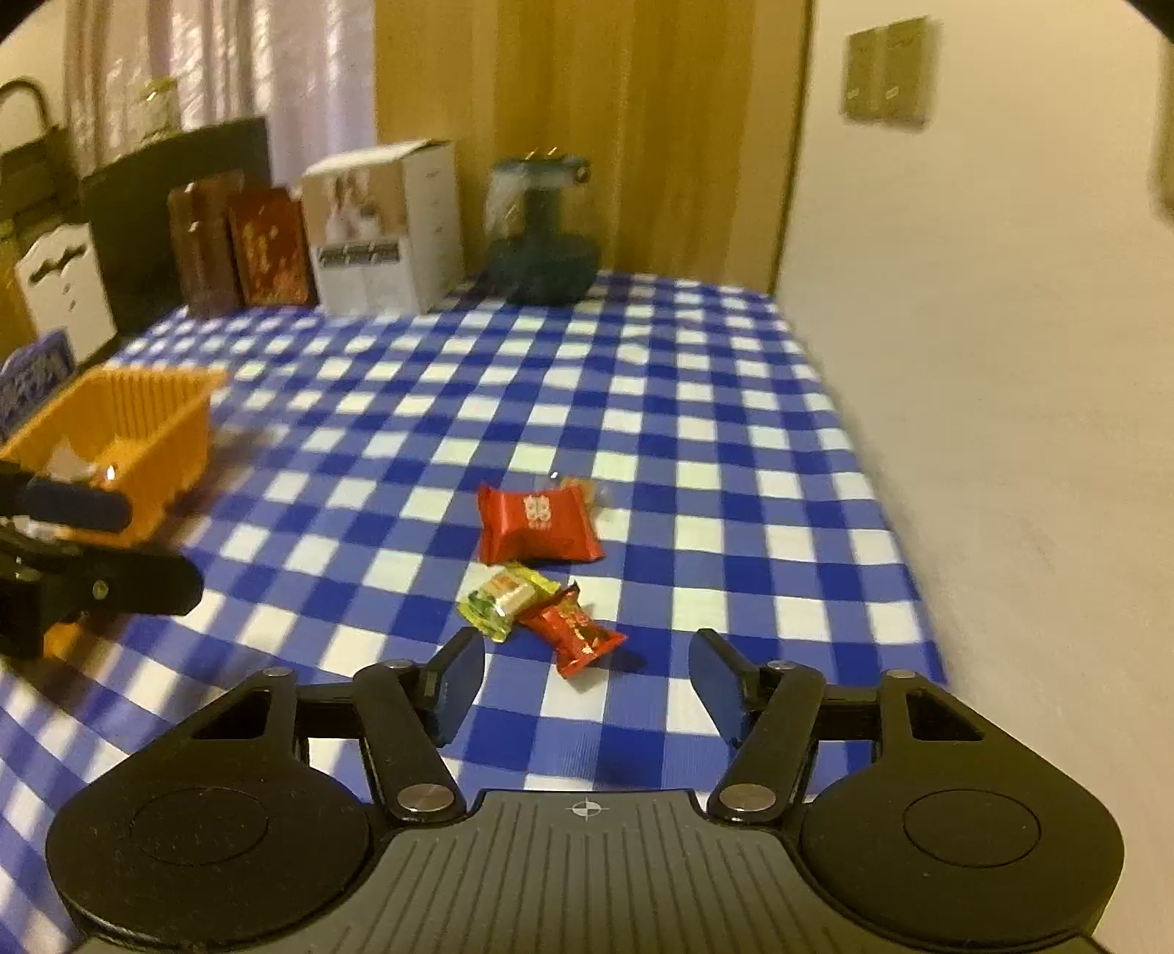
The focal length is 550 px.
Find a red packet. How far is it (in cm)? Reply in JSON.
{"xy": [540, 525], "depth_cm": 28.5}
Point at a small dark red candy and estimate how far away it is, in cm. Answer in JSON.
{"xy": [577, 641], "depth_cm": 23.8}
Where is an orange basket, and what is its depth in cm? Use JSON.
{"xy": [140, 422], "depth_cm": 37.3}
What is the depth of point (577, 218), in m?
0.53
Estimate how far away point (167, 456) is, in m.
0.31
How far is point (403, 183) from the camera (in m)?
0.46
